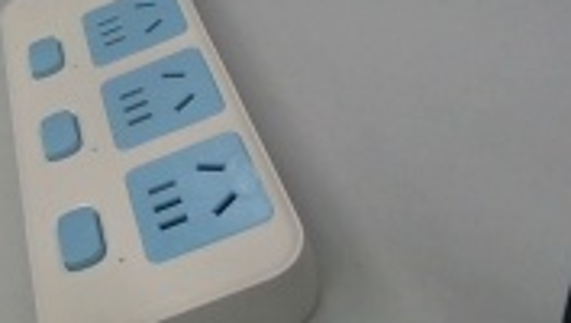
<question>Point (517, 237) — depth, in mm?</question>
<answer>Somewhere near 197 mm.</answer>
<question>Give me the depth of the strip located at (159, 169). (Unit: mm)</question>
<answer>I'd estimate 194 mm.</answer>
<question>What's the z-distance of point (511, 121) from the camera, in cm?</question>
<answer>I'd say 22.2 cm.</answer>
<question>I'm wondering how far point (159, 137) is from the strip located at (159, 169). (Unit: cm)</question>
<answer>Around 1.2 cm.</answer>
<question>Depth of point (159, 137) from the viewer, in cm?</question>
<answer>Roughly 20.2 cm.</answer>
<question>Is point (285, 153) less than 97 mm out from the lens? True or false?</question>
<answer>false</answer>
